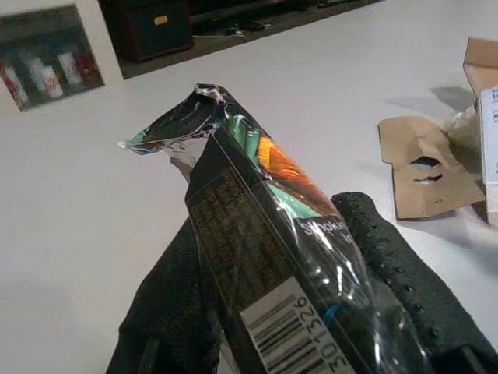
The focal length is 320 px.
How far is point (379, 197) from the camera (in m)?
0.24
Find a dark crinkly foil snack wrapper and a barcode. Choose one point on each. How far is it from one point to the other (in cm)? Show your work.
Dark crinkly foil snack wrapper: at (299, 307), depth ≈ 5.6 cm
Barcode: at (292, 340), depth ≈ 5.6 cm
Difference in the image plane ≈ 0.6 cm
Depth difference = 5.6 - 5.6 = 0.0 cm
Total distance = sqrt(difference in the image plane^2 + depth difference^2) = sqrt(0.6^2 + 0.0^2) = 0.6 cm
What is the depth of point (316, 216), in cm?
6.0
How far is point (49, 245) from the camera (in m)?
0.22
